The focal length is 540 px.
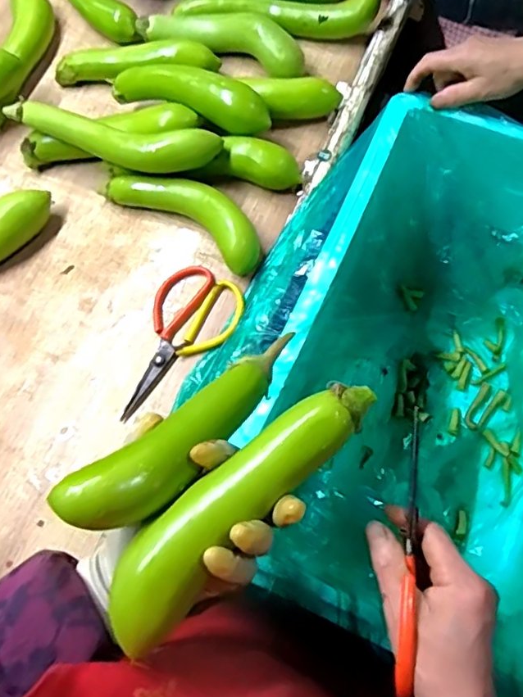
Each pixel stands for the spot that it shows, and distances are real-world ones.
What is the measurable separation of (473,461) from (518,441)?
6.1cm

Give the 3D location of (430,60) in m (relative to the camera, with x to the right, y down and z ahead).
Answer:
(0.179, -0.306, 0.553)

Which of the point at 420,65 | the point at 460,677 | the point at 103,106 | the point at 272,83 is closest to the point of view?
the point at 460,677

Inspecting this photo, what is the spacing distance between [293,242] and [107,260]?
0.708ft

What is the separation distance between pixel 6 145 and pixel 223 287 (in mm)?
347

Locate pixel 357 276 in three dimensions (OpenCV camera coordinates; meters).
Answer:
(0.113, -0.086, 0.630)

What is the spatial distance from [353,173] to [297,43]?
20.2cm

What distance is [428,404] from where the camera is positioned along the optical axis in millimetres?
682

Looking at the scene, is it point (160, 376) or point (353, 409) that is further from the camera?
point (160, 376)

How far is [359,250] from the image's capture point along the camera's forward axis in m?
0.63

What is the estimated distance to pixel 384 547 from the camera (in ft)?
1.15

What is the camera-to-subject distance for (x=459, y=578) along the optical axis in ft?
1.09

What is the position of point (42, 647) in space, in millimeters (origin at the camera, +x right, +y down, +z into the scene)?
(-133, 183, 343)

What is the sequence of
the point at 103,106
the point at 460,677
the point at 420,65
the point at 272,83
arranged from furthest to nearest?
1. the point at 103,106
2. the point at 272,83
3. the point at 420,65
4. the point at 460,677

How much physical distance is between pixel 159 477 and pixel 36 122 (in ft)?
1.55

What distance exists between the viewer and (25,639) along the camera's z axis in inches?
13.57

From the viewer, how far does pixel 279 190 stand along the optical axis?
62.0 cm

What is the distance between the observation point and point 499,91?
52.9 centimetres

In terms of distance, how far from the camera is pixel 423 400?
0.69 meters

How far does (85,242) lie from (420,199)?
15.50 inches

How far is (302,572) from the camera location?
1.496 ft

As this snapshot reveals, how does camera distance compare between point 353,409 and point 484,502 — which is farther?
point 484,502

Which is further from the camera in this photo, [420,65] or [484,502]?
[484,502]
